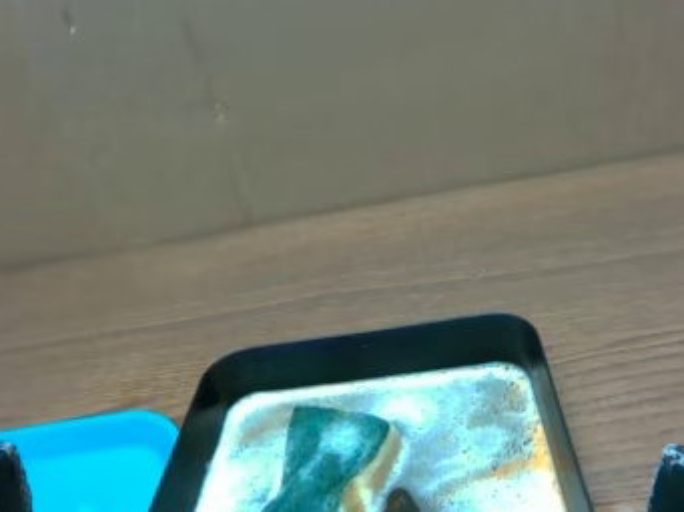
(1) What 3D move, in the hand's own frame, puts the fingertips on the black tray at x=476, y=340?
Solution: Right by 7.7 centimetres / down by 13.0 centimetres / forward by 23.7 centimetres
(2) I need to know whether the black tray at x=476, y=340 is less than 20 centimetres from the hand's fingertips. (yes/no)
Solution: No
